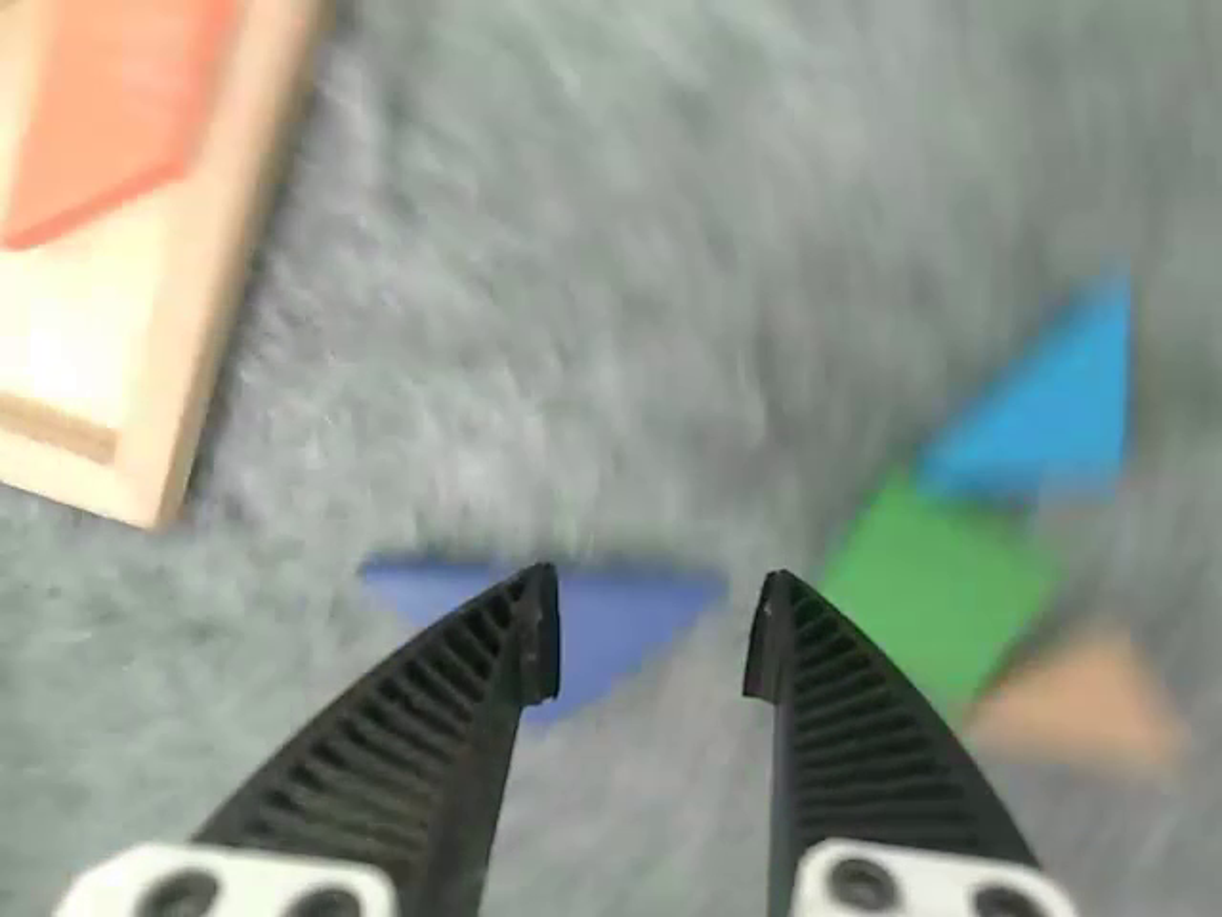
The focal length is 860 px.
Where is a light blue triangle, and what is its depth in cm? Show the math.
Position in the image: (1041, 409)
Edges: (1006, 367), (1112, 475)
Size in pixels = sqrt((1112 - 1006)^2 + (475 - 367)^2) = 151 px
Actual size: about 2.6 cm
Depth = focal length * actual size / size in pixels = 860 * 2.6 / 151 = 14.8 cm
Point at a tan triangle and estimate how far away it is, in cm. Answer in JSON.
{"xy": [1079, 698], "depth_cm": 16.4}
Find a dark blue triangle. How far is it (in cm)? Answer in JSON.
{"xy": [615, 619], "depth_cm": 16.7}
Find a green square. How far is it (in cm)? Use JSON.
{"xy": [936, 583], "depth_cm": 15.7}
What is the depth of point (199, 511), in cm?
16.2
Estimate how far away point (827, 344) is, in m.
0.153
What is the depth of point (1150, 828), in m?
0.179
